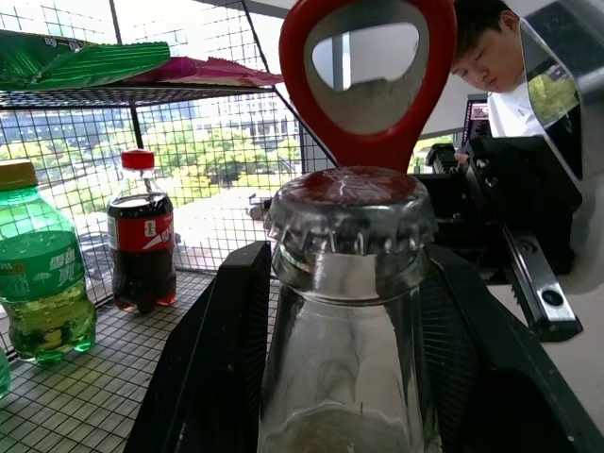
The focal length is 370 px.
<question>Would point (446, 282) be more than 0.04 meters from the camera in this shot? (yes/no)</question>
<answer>yes</answer>
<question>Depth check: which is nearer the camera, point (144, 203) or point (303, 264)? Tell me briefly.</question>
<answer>point (303, 264)</answer>
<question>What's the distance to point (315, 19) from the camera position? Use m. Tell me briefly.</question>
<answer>0.08 meters from the camera.</answer>
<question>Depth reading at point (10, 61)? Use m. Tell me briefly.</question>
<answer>Somewhere near 0.13 meters.</answer>
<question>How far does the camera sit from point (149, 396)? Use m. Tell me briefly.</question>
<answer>Roughly 0.06 meters.</answer>
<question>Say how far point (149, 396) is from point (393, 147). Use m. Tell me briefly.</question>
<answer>My estimate is 0.08 meters.</answer>
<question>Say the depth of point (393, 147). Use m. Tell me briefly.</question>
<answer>Maybe 0.10 meters.</answer>
